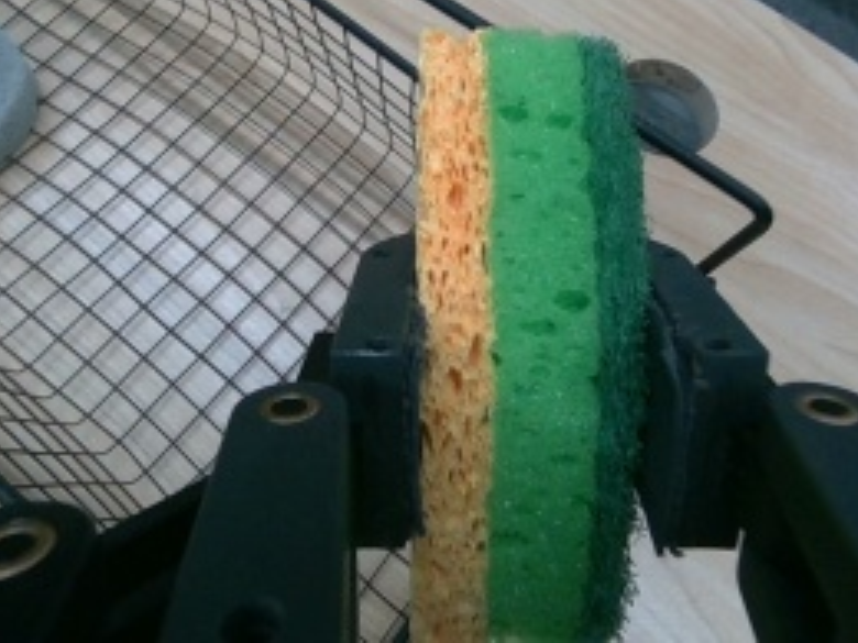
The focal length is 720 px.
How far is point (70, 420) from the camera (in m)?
0.228
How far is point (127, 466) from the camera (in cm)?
22.4
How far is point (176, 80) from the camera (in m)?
0.281
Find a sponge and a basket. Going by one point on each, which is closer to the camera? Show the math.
Sponge: at (529, 222), depth ≈ 8.4 cm
Basket: at (64, 308), depth ≈ 24.2 cm
Depths: 8.4 < 24.2
Closer to the camera: sponge
